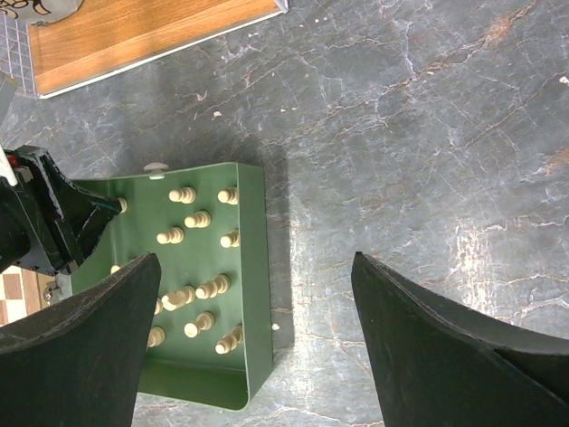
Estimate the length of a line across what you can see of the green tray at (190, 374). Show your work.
Real size ≈ 20.7 cm
Edge pixels: (164, 174), (175, 398)
Size in pixels = √((175 − 164)² + (398 − 174)²) = 224 px
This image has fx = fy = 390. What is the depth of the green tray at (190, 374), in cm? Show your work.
Depth = focal length × real size ÷ size in pixels = 390 × 20.7 ÷ 224 = 36.0 cm
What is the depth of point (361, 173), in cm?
31.9
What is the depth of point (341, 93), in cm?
32.0
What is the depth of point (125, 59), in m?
0.386
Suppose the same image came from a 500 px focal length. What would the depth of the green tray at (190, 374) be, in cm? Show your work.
Depth = focal length × real size ÷ size in pixels = 500 × 20.7 ÷ 224 = 46.2 cm
